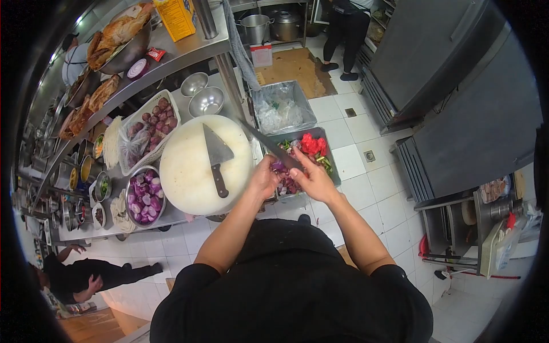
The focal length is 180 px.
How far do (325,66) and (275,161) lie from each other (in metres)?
1.879

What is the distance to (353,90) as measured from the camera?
1758mm

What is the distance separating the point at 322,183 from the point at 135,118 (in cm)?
90.8

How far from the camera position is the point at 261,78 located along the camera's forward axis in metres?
1.773

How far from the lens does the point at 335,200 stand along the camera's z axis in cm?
41.5

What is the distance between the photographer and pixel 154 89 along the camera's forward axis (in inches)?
49.22

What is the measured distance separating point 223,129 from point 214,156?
99 mm

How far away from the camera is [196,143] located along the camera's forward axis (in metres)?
0.577

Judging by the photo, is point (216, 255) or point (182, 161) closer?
point (216, 255)

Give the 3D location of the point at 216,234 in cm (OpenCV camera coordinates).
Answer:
(-15.1, 16.2, 38.3)

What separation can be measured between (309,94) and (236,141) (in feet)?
4.705

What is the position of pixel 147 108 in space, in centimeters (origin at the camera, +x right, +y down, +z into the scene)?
(-66.0, -29.5, 66.0)

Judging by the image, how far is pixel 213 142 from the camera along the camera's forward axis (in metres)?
0.573

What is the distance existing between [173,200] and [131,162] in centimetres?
33.9

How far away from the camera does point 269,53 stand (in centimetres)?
164.3

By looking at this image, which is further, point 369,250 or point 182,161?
point 182,161

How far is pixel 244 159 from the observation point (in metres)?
0.564

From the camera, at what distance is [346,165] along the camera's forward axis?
153.1cm

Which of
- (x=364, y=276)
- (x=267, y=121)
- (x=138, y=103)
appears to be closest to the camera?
(x=364, y=276)

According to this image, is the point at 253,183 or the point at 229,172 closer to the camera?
the point at 253,183

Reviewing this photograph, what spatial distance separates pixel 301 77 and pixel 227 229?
1.919 meters

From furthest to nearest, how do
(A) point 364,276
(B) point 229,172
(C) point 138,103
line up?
(C) point 138,103, (B) point 229,172, (A) point 364,276

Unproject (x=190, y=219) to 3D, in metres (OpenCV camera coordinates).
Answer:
(-0.344, 0.202, 0.599)
